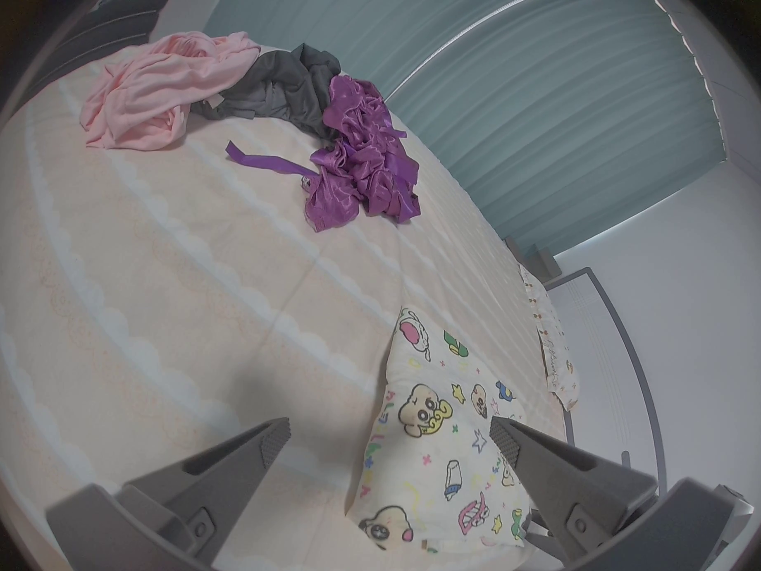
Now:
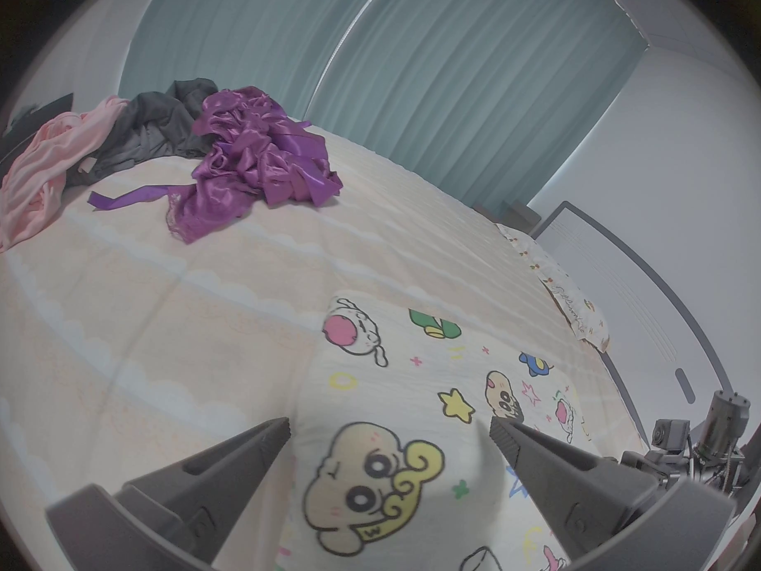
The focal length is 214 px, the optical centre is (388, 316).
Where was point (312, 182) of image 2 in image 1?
[404, 208]
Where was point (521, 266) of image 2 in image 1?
[525, 311]
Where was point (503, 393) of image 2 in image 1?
[480, 399]
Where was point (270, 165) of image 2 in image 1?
[379, 183]
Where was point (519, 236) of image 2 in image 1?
[535, 283]
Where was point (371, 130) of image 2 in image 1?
[443, 136]
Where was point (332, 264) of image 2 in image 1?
[403, 280]
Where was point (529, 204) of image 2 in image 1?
[555, 257]
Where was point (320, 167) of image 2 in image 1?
[408, 189]
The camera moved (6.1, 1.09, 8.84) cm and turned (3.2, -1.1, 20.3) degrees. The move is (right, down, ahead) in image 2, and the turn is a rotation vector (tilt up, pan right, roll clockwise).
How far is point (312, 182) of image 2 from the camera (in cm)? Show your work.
Same point in image 1: (404, 208)
Lens distortion: too large to triangulate
Depth ≈ 20.5 cm
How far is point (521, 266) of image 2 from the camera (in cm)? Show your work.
Same point in image 1: (525, 311)
Lens distortion: too large to triangulate
Depth ≈ 72.4 cm
